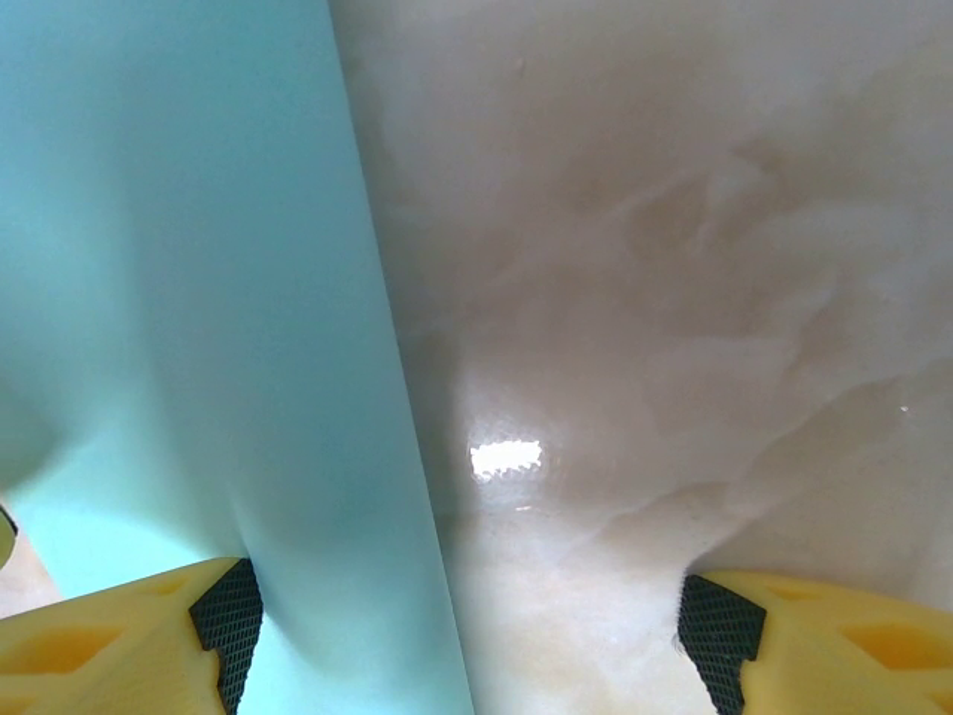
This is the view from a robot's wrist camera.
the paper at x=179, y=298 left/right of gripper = Left.
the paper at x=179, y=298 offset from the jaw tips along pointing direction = 0.6 cm.
